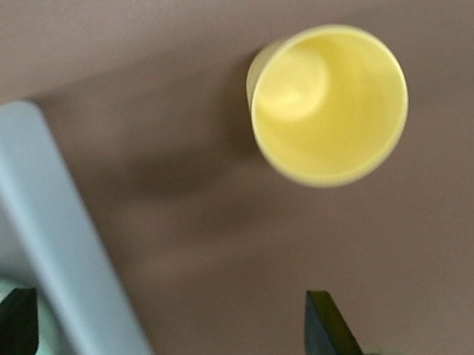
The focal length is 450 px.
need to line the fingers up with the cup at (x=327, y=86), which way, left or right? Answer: right
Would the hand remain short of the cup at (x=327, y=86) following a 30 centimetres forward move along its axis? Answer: no
